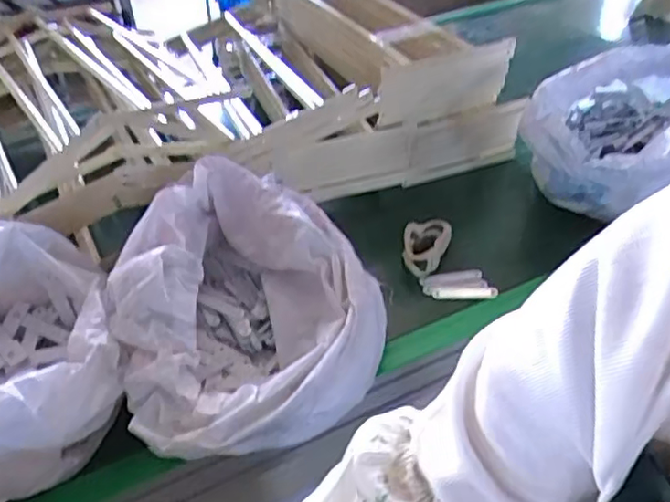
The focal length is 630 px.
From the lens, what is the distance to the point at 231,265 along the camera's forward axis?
88.3 centimetres

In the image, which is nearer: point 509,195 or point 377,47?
point 377,47

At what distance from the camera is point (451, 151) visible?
111.0 cm

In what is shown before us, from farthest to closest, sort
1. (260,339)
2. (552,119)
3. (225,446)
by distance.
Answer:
(552,119)
(260,339)
(225,446)

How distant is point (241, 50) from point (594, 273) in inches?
50.51

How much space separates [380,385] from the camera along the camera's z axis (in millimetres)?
781

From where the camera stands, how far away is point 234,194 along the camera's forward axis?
2.861 feet

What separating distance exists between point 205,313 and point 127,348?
0.161 meters

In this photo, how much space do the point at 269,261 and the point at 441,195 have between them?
438 mm

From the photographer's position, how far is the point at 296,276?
32.04 inches

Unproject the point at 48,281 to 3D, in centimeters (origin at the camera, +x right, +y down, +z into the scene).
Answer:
(-36.6, 3.9, 80.5)

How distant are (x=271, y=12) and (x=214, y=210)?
822 mm

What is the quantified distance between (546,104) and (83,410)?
0.743 metres

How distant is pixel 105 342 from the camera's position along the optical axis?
67.9 centimetres

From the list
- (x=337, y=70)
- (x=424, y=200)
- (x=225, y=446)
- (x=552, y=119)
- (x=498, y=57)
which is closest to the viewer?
(x=225, y=446)

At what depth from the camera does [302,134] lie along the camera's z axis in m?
0.957

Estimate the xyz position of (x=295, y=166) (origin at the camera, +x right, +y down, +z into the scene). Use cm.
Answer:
(-6.2, -13.4, 99.9)

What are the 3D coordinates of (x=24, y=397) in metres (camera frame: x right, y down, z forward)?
(-0.287, 0.135, 0.581)

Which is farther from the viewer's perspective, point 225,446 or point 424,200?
point 424,200

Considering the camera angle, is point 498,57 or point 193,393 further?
point 498,57

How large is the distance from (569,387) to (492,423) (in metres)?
0.045

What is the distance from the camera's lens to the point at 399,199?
113.3 centimetres

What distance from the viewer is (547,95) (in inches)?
36.77
